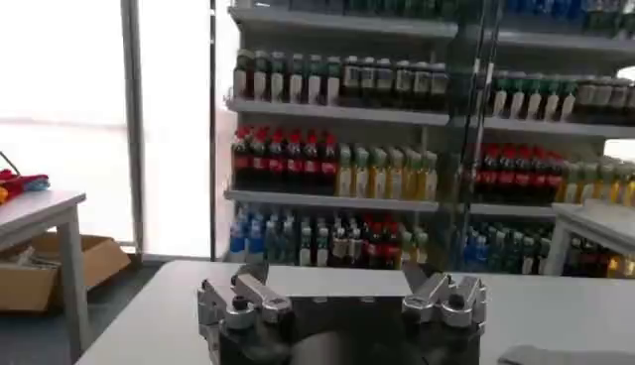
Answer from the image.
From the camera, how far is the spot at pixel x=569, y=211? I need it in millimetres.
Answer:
1151 mm from the camera.
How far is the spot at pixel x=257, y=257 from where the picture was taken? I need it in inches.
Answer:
Its depth is about 54.4 in.
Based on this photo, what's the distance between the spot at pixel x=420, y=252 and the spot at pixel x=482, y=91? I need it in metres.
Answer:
Just about 0.691 m.
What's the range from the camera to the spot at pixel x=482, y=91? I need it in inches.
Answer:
Its depth is about 45.3 in.
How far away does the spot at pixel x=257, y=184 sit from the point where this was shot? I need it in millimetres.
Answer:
The spot at pixel x=257, y=184 sits about 1352 mm away.
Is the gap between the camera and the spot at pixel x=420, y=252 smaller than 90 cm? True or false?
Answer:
False
